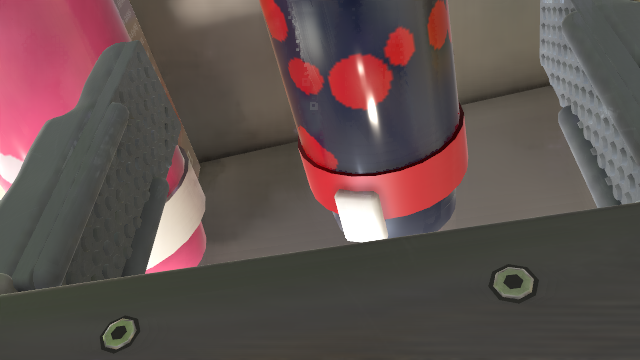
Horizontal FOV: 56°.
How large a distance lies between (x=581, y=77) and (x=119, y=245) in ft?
0.316

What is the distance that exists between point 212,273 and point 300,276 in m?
0.011

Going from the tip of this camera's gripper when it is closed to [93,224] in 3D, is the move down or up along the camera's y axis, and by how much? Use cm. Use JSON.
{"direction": "down", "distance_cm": 4.1}

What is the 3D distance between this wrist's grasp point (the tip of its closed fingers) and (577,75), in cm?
5.7

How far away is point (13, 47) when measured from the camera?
206mm

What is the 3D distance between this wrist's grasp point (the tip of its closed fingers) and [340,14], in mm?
72

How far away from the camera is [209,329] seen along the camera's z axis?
0.066 metres

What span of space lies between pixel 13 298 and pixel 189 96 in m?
0.533

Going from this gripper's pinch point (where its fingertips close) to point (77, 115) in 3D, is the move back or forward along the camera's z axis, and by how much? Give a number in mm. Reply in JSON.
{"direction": "back", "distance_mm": 24}

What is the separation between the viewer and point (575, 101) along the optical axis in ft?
0.407

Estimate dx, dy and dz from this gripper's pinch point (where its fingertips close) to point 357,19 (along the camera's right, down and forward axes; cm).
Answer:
(0.8, -2.5, 6.8)

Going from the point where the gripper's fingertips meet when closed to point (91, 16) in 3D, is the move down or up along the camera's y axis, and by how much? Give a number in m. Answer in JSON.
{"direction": "up", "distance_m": 0.028}

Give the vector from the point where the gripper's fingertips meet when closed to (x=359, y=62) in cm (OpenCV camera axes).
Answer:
(1.0, -1.2, 7.8)

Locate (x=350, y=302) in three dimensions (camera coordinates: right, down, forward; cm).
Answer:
(0.3, 1.3, 6.4)

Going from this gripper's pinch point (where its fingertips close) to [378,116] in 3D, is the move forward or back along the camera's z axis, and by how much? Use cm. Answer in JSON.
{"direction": "forward", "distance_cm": 9.2}

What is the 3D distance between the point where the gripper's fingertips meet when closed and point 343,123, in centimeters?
9.7

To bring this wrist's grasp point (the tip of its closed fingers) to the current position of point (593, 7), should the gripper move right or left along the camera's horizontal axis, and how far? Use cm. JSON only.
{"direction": "right", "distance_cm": 4.6}

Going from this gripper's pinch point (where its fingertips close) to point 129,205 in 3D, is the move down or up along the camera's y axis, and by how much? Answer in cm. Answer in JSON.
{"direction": "down", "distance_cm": 3.8}

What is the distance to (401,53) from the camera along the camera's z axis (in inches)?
8.99

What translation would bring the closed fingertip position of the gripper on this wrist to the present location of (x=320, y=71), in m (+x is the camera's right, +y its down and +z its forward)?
(-0.005, -0.010, 0.085)
